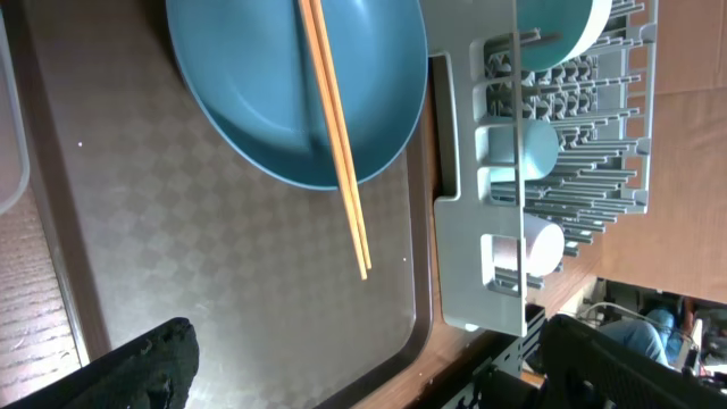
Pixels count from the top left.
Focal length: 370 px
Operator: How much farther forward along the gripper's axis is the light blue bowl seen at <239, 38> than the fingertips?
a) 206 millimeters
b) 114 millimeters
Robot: a
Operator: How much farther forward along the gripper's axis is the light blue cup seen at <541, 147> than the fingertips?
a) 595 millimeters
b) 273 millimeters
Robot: b
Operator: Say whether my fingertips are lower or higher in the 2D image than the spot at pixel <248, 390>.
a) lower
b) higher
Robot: b
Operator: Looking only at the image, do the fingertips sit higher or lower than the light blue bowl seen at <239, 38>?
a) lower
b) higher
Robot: a
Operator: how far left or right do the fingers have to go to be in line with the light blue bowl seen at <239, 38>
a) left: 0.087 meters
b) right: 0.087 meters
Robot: a
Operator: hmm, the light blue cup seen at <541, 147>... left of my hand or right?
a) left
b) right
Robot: b
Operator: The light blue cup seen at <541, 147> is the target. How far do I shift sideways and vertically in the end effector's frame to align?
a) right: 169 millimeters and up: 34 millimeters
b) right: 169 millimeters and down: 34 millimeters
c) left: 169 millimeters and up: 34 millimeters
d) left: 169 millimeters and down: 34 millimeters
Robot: b
